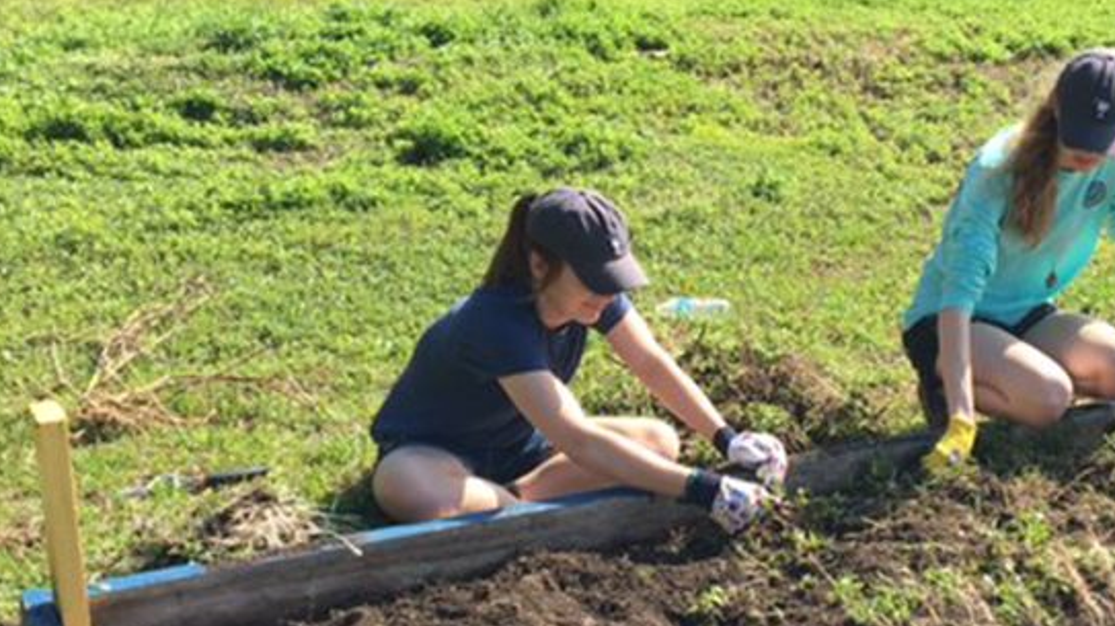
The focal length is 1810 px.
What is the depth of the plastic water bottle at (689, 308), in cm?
711.5
